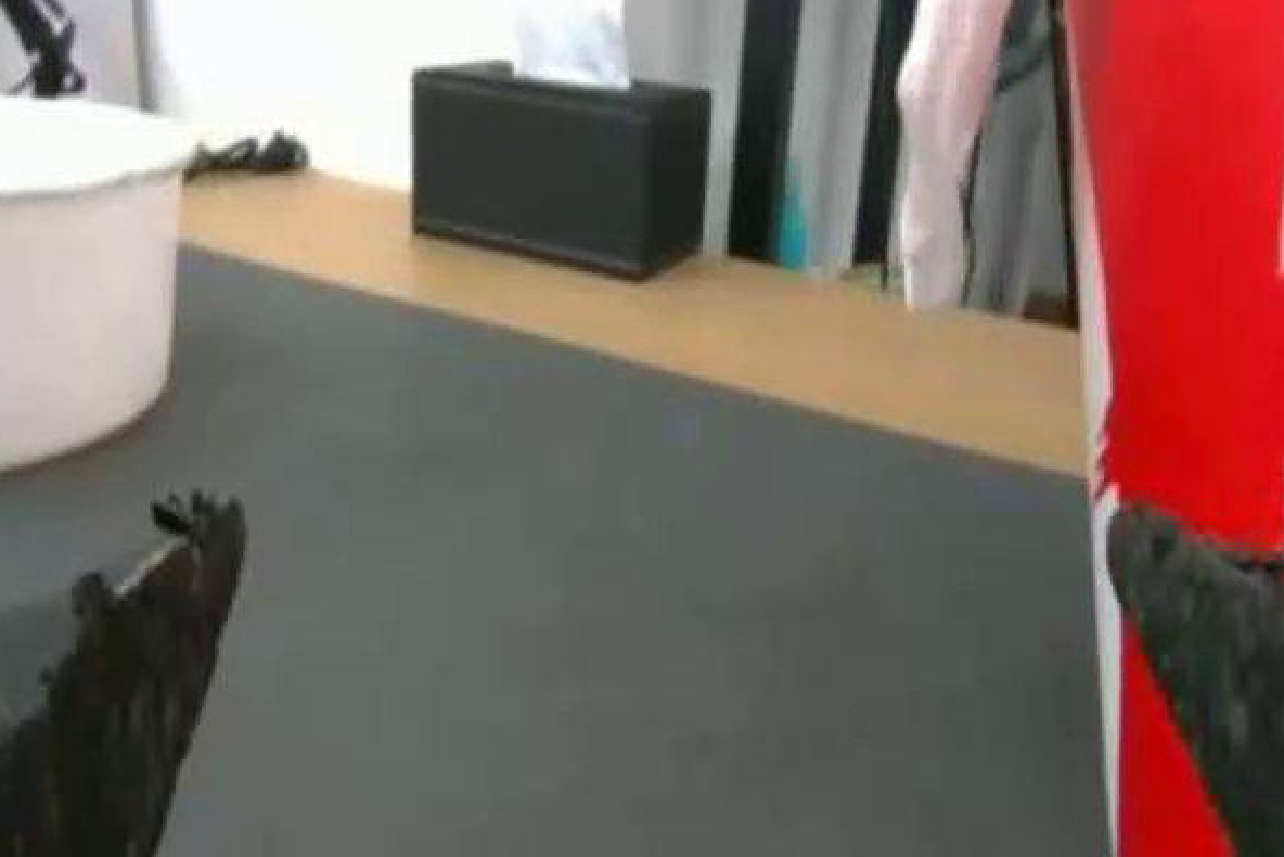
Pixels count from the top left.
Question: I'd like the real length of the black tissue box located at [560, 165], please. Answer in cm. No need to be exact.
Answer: 23 centimeters

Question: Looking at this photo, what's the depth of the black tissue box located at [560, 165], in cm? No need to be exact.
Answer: 76 centimeters

